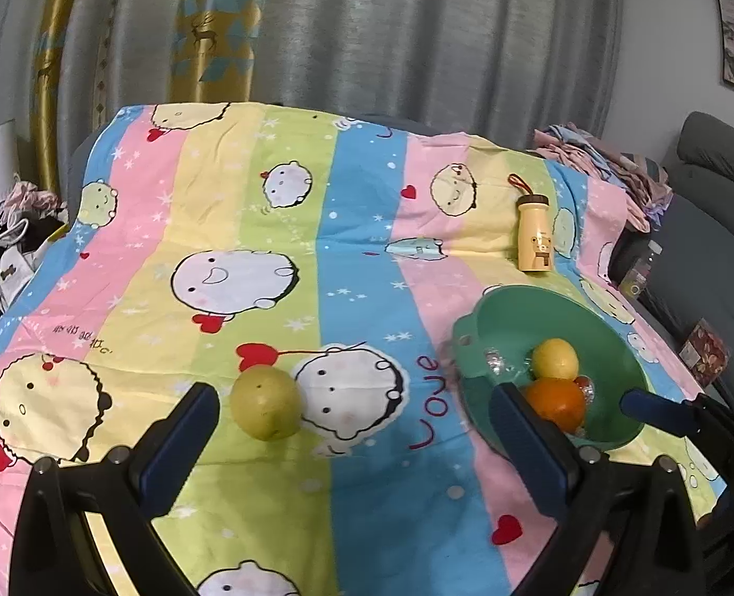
Depth of pixel (582, 417) from the viewer, in inches? Tell me briefly. In camera coordinates, pixel (582, 417) has a depth of 8.9 inches.
Along the viewing direction, how far away is pixel (135, 250), in inches? Tell me briefly. The photo places pixel (135, 250) at a depth of 15.0 inches.
How far does pixel (277, 257) lie from the point of view of this shot, in inches? Tell me briefly. In camera coordinates, pixel (277, 257) has a depth of 17.3 inches.
Depth to pixel (548, 147), please. (Unit: inches) Use a full sentence. Relative to the camera, pixel (548, 147) sits at a depth of 27.2 inches.
